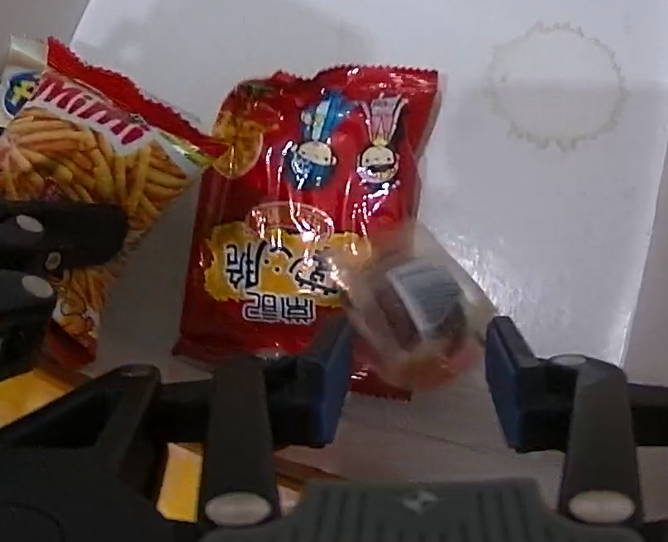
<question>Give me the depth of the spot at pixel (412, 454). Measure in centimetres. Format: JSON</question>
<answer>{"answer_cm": 23}</answer>
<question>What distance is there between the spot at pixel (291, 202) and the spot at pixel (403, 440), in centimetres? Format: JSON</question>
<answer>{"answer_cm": 10}</answer>
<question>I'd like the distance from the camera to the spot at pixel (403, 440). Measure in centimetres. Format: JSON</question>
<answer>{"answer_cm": 23}</answer>
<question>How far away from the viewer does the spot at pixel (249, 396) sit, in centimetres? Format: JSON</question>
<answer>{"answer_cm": 9}</answer>
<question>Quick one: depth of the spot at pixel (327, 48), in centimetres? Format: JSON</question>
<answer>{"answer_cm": 25}</answer>
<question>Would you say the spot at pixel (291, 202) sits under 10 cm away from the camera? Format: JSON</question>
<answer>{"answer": false}</answer>
